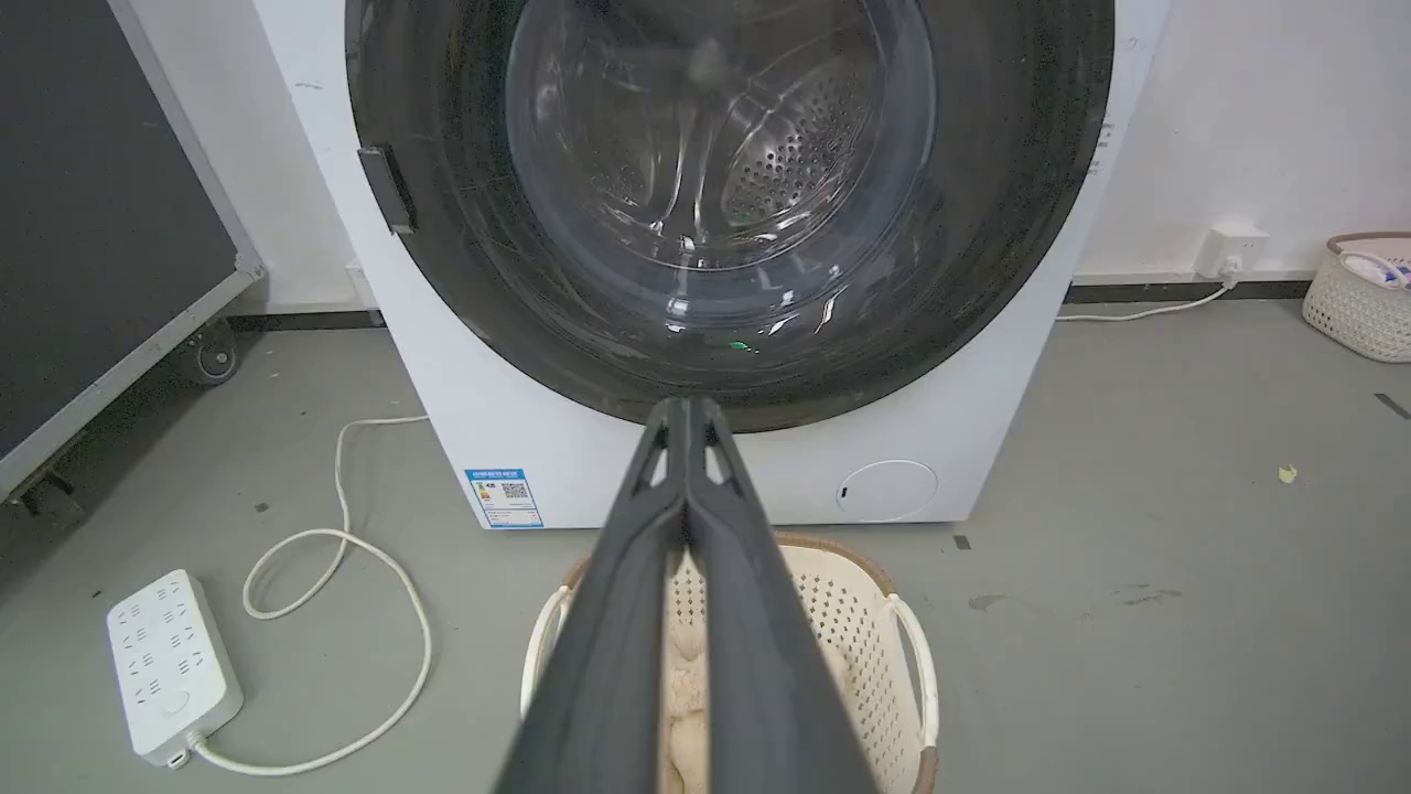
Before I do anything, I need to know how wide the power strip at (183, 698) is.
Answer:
about 11.3 cm
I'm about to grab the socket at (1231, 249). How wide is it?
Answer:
about 9.9 cm
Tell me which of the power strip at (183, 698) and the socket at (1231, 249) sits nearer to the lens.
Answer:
the power strip
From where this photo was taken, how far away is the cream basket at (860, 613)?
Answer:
about 49.3 cm
